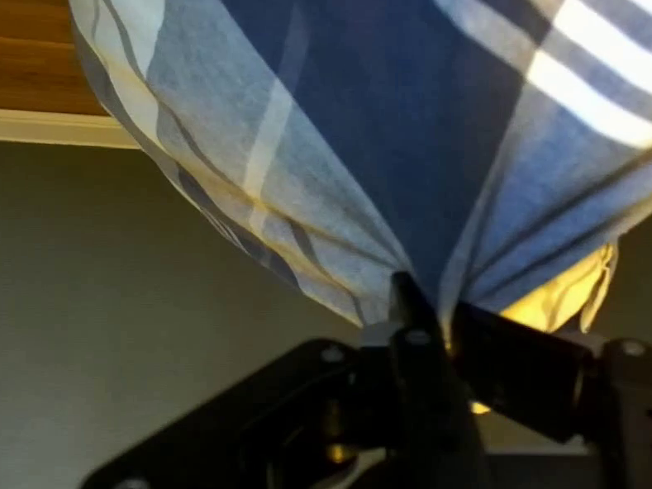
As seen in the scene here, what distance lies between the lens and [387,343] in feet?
0.426

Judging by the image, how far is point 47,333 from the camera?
157.7cm

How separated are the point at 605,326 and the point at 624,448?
193.1cm

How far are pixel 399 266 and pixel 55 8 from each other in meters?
1.661

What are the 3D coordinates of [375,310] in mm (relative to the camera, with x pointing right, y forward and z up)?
(13, 165, -18)

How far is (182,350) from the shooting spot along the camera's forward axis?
1.606 m

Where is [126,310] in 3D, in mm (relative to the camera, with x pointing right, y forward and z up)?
(-545, 1635, -179)

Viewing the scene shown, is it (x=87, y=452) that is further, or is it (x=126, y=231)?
(x=126, y=231)

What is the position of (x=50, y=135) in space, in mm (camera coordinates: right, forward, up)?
(-848, 1851, 337)

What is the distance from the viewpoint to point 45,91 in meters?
1.800

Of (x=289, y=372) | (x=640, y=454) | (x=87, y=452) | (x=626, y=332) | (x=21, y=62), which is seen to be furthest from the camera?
(x=626, y=332)

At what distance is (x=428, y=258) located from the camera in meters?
0.151

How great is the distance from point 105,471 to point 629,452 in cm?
7.5

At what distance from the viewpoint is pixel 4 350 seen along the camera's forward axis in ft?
5.056

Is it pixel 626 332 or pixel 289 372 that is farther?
pixel 626 332

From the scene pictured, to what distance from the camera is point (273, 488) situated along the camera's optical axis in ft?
0.346

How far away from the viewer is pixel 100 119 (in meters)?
1.901

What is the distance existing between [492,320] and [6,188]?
1.897 metres

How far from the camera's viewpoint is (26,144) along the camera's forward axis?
5.996ft

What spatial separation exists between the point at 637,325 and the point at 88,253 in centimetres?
163.3

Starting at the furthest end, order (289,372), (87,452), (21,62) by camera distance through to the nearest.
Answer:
(21,62) > (87,452) > (289,372)

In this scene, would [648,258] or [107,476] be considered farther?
[648,258]

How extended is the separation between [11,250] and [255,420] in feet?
5.877
